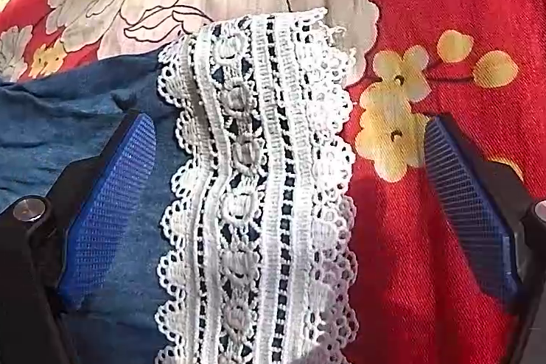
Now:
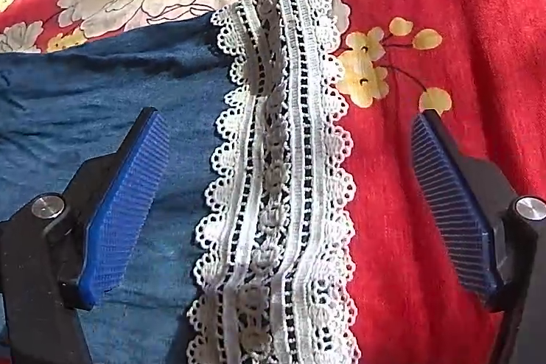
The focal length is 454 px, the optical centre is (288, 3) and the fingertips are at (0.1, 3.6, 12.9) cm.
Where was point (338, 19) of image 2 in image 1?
[360, 36]
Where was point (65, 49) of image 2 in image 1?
[37, 76]
